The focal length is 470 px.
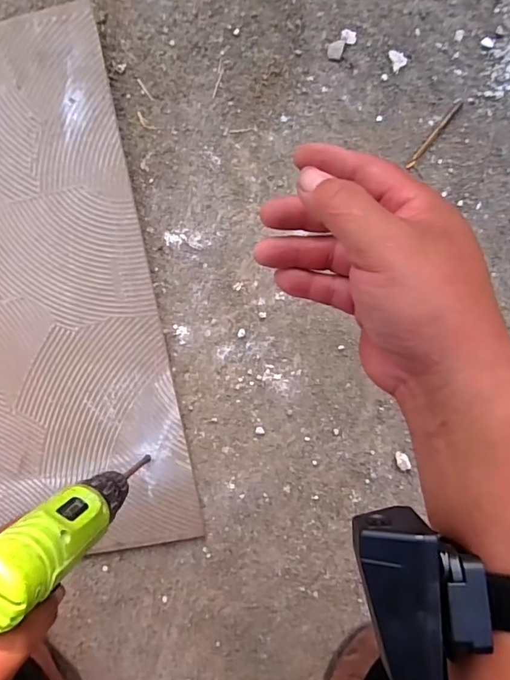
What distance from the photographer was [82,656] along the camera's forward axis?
582mm

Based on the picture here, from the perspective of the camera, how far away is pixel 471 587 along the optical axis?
0.184 metres

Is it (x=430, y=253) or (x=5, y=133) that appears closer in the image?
(x=430, y=253)

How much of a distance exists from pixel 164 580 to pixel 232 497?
0.130m

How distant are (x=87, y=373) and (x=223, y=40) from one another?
0.394 metres

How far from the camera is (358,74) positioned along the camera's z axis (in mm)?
499

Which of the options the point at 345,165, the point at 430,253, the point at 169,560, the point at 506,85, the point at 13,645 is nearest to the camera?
the point at 430,253

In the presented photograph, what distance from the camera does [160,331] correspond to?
526mm

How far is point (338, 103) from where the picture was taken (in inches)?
19.85

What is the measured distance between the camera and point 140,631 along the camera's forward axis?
57.0 cm

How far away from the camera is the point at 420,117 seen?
49.6 cm

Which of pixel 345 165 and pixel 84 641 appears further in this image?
pixel 84 641

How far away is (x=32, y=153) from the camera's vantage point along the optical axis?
1.671 feet

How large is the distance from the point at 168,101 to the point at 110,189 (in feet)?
0.382

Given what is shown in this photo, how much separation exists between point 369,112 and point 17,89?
0.375 m

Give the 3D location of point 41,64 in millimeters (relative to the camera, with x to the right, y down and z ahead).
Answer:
(-226, -291, 498)

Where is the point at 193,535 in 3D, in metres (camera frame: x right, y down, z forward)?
(-0.071, 0.226, 0.552)

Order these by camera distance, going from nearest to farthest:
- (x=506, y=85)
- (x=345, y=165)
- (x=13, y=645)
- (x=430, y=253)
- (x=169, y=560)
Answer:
(x=430, y=253)
(x=345, y=165)
(x=13, y=645)
(x=506, y=85)
(x=169, y=560)

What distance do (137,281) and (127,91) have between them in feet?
0.684

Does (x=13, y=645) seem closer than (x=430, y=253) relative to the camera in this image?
No

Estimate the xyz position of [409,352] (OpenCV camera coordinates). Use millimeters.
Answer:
(66, 5, 202)

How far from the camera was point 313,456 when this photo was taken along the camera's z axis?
1.745 feet

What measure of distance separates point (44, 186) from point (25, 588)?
0.402 metres
